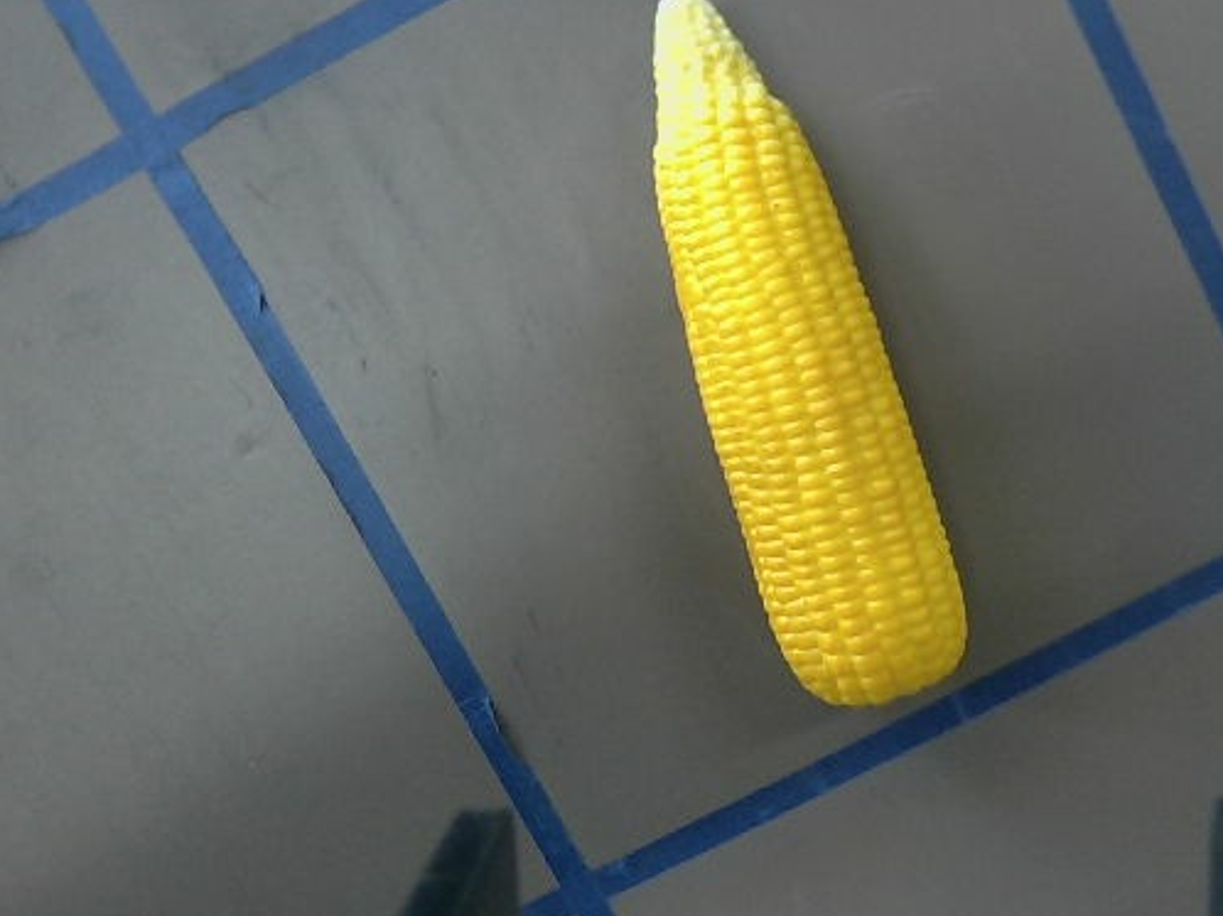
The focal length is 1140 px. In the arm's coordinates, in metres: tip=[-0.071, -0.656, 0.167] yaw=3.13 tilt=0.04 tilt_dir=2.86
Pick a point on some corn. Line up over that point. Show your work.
Corn: pixel (833, 494)
Going straight down, the gripper lands at: (797, 603)
Error right in the picture: about 0.009 m
Error up in the picture: about 0.027 m
Picture right, in the arm's axes = (cos(yaw), sin(yaw)) = (cos(3.13), sin(3.13)) = (-1.000, 0.012)
Picture up, in the arm's axes = (-sin(yaw), cos(yaw)) = (-0.012, -1.000)
Move = error right * picture right + error up * picture up = 0.009 * (-1.000, 0.012) + 0.027 * (-0.012, -1.000) = (-0.009, -0.027) m
Goal = tip + move = (-0.071, -0.656) + (-0.009, -0.027) = (-0.080, -0.683) m
Distance to move = sqrt((-0.009)^2 + (-0.027)^2) = 0.028 m
Already lined up (within 0.02 m)? 0.028 >= 0.02, so no
